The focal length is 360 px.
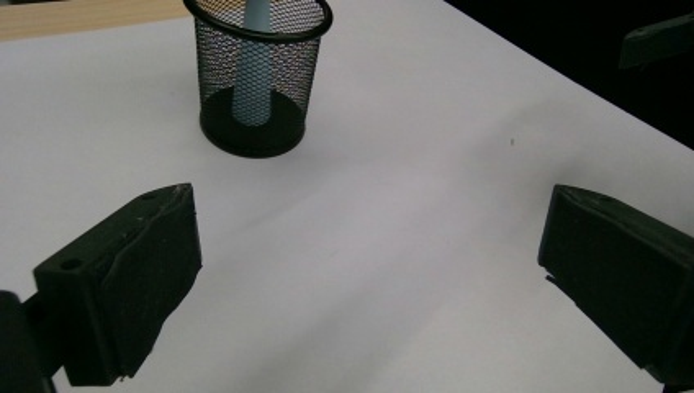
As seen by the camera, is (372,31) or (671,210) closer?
(671,210)

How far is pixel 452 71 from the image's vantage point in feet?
1.41

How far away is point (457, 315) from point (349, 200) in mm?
106

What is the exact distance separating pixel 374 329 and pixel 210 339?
0.09m

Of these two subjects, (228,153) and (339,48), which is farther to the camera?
(339,48)

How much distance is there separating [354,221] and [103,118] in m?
0.20

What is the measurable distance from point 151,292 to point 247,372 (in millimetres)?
125

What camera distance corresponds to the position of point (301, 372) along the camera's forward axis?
18.1cm

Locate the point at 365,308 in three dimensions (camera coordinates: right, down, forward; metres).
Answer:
(0.012, 0.067, 0.211)

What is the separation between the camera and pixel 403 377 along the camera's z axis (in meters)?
0.19

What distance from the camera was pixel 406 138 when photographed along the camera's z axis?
325 mm

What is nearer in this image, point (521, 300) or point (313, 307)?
point (313, 307)

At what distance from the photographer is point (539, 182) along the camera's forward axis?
0.33 meters

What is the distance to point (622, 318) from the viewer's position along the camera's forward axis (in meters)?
0.07

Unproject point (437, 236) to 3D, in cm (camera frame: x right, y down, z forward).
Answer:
(6.8, 3.0, 26.1)

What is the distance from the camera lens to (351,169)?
282 millimetres

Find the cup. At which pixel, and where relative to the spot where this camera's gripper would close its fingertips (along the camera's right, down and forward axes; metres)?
[254, 77], offset (-0.066, -0.078, 0.102)

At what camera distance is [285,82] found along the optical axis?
0.22 meters
